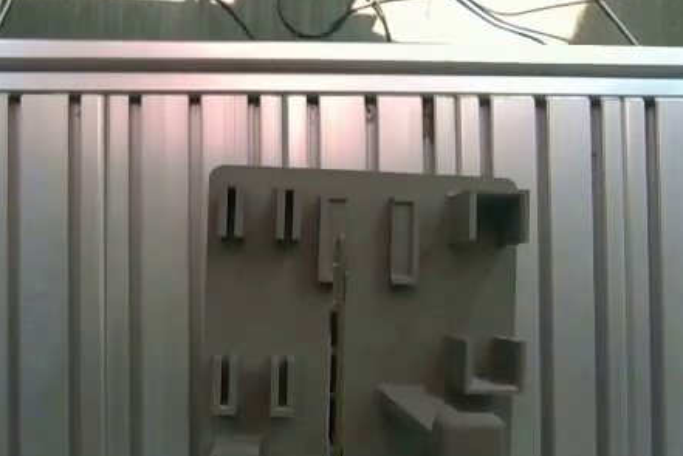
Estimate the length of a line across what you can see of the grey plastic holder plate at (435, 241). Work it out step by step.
True size ≈ 20.0 cm
Edges: (205, 332), (522, 346)
Size in the image = sqrt((522 - 205)^2 + (346 - 332)^2) = 317 px
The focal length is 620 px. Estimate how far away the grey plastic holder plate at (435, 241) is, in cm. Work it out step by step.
Depth = focal length * true size / size in the image = 620 * 20.0 / 317 = 39.1 cm
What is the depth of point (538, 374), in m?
0.42
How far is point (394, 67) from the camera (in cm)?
42.3
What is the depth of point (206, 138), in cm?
41.1
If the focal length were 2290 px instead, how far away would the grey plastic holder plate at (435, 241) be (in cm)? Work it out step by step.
Depth = focal length * true size / size in the image = 2290 * 20.0 / 317 = 144.5 cm
